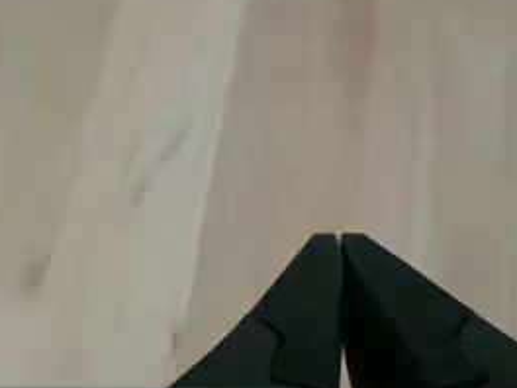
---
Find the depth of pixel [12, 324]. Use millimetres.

202 millimetres.

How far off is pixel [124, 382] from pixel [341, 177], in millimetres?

92 millimetres.

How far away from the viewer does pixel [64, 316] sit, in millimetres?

201 millimetres.

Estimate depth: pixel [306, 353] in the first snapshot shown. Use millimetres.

66 millimetres.

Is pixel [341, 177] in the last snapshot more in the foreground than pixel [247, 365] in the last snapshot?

Nope.

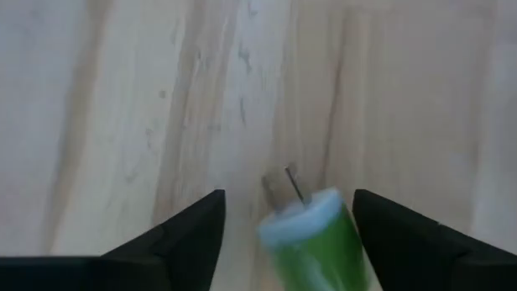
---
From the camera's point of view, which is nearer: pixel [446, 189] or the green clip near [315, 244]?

The green clip near [315, 244].

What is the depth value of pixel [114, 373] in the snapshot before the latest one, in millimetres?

196 millimetres.

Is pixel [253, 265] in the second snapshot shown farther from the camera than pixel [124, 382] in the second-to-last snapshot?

Nope.

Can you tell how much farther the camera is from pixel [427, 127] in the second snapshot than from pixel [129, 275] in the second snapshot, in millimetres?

71 millimetres.

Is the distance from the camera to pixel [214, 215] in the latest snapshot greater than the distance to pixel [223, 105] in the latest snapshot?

Nope.

